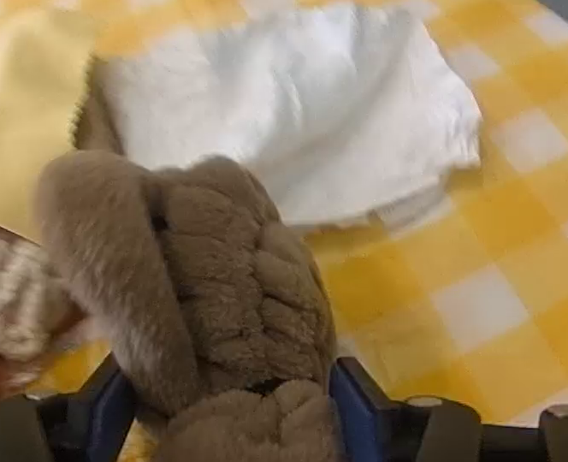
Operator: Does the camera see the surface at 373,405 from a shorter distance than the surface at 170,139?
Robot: Yes
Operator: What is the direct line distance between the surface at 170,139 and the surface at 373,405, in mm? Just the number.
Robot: 178
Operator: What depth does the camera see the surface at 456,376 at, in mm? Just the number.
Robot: 221
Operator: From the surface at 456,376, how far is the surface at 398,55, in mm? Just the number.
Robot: 151
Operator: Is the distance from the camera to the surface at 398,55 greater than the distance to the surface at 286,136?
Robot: Yes
